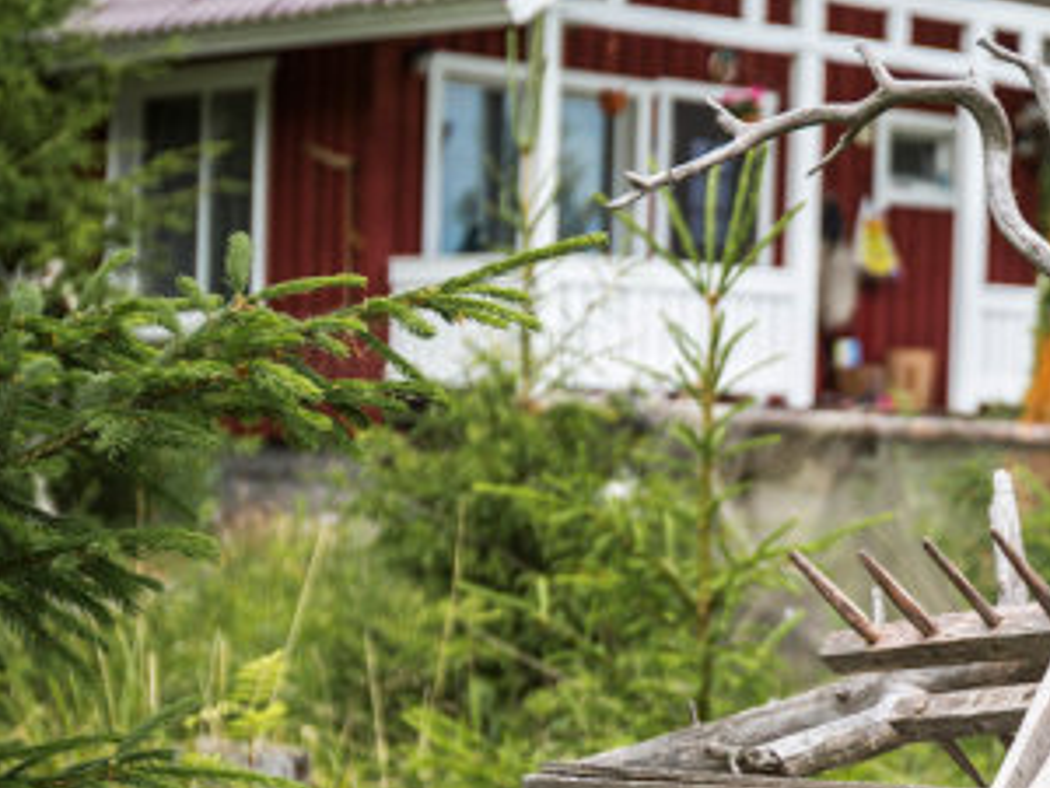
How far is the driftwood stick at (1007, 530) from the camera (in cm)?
289.1
